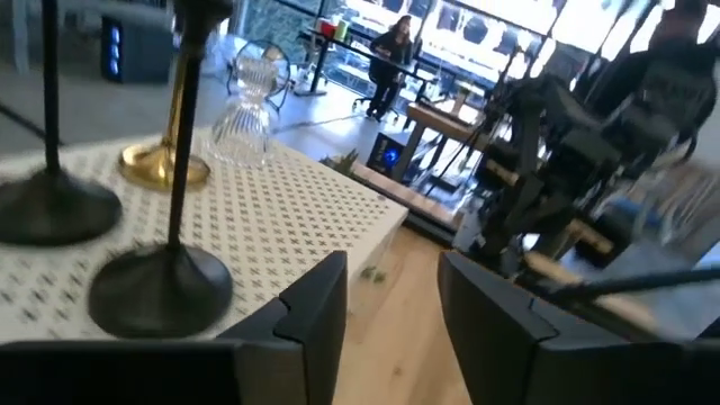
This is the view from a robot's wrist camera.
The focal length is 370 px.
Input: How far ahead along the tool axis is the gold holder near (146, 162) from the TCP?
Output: approximately 0.179 metres
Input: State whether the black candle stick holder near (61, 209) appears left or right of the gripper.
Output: left
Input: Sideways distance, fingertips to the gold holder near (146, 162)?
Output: 0.179 metres left
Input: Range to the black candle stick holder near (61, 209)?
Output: approximately 0.200 metres
